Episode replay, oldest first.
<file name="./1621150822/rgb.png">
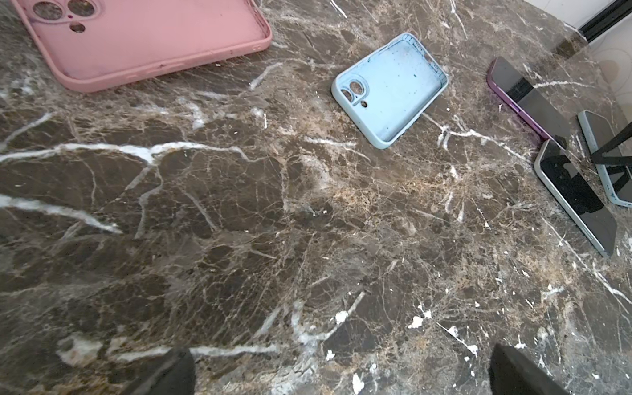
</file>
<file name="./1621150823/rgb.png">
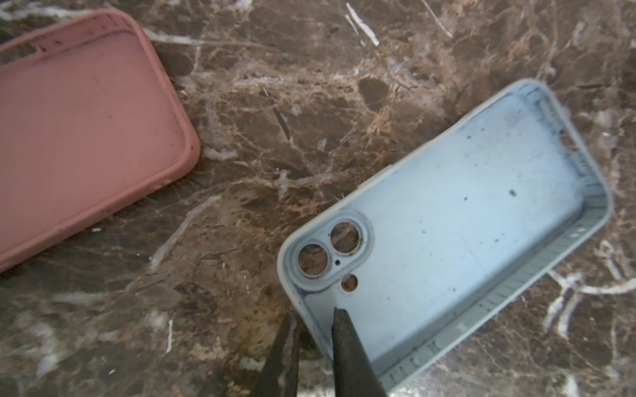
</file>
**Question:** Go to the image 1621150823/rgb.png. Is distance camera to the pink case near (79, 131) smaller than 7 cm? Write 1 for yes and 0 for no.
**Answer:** 0

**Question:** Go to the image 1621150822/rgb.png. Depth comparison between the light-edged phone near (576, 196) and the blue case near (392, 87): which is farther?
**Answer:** The light-edged phone.

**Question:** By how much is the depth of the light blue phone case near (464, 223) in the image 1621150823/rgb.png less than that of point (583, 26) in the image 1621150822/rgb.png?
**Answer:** 52.2 cm.

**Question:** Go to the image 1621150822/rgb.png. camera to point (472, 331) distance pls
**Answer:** 23.5 cm.

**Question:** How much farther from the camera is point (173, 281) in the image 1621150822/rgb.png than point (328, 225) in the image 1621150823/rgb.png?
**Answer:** 7.4 cm.

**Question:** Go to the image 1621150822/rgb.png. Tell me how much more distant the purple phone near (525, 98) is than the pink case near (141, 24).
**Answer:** 16.5 cm.

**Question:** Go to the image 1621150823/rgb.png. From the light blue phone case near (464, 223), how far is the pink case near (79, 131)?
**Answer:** 17.9 cm.

